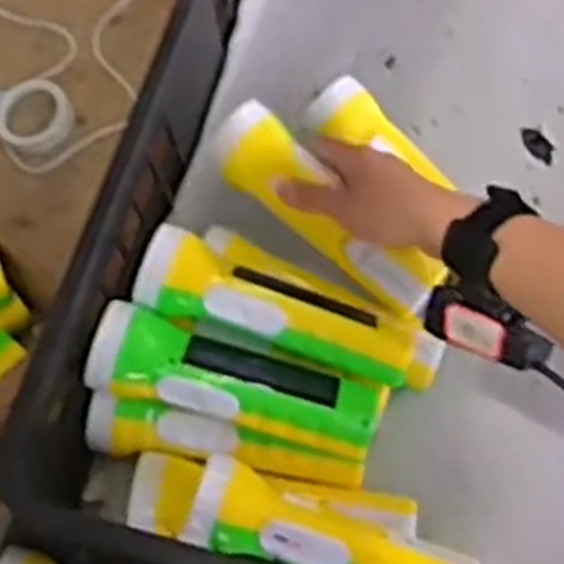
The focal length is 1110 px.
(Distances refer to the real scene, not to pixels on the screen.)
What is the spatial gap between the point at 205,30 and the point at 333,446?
0.926 ft

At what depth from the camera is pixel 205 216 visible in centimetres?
75.6

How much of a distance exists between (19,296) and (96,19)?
242mm

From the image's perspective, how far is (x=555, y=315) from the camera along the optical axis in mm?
549

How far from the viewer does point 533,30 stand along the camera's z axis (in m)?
0.804

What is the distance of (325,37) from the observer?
813mm

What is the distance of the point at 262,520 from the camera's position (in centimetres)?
61.1

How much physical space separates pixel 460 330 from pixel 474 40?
0.277 metres

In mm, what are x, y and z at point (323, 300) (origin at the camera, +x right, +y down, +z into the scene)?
(26, 11, 687)

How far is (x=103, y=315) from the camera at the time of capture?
25.84 inches

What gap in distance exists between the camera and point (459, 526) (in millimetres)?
721

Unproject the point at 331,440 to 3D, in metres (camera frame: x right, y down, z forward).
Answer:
(0.029, 0.090, 0.650)

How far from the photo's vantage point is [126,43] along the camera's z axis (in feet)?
2.682

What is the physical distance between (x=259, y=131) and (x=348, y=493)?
9.13 inches

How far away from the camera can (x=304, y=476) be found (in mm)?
678

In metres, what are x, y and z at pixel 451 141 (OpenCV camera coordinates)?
(0.123, -0.102, 0.794)
